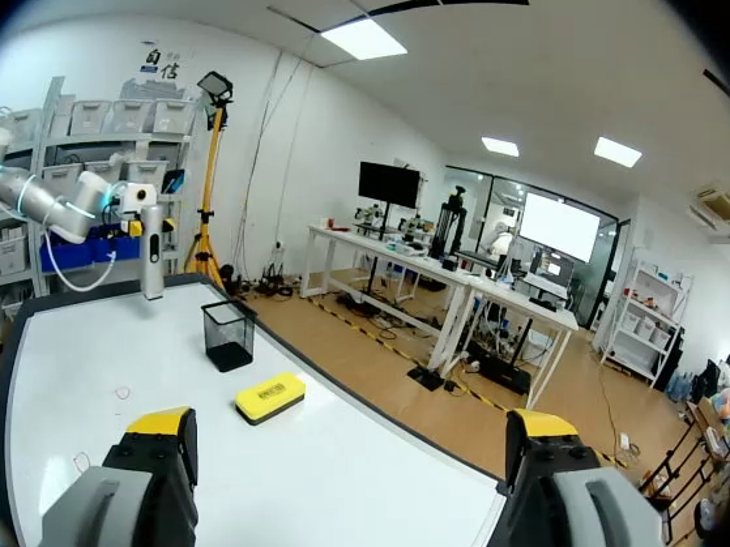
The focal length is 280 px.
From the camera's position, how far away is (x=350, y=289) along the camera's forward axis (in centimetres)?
277.6

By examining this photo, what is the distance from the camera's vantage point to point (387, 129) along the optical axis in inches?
150.45

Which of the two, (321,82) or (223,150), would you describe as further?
(321,82)

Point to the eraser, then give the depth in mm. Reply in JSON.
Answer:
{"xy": [269, 397], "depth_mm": 347}

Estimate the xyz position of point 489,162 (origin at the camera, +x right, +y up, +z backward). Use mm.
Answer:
(2610, 2365, -5052)

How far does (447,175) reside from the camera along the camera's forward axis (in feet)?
18.304

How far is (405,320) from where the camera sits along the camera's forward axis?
251.0 centimetres

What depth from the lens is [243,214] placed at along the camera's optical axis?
2517mm

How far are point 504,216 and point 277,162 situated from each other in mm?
4462

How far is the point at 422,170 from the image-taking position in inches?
193.23

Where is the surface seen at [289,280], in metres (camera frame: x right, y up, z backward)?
(-0.894, -0.071, -3.172)

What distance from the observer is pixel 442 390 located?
171.5 centimetres

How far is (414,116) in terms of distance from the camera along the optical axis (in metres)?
3.871

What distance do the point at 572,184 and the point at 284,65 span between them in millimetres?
5270

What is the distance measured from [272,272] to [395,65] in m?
2.726

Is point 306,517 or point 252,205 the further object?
point 252,205

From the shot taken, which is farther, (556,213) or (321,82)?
(321,82)

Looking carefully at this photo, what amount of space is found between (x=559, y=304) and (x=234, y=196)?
2.886 m
